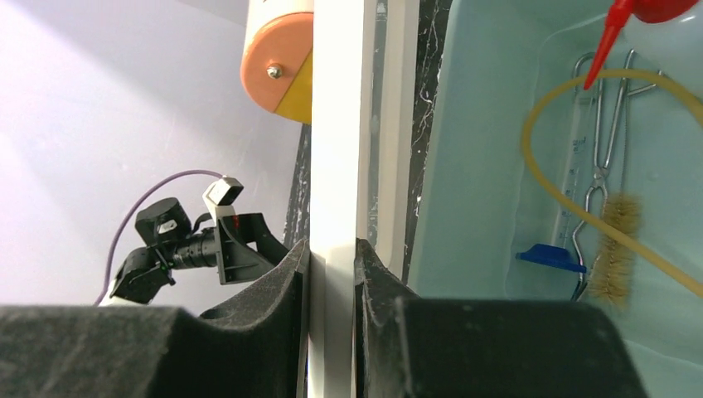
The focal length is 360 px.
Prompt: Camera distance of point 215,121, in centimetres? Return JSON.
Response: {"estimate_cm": 95.8}

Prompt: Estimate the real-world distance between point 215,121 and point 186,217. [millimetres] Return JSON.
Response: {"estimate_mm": 474}

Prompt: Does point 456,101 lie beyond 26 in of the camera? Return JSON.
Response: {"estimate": false}

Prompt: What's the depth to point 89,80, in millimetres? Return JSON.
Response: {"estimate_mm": 825}

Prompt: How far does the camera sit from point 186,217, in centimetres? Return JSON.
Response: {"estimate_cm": 56.4}

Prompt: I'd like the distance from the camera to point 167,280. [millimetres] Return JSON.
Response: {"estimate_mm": 567}

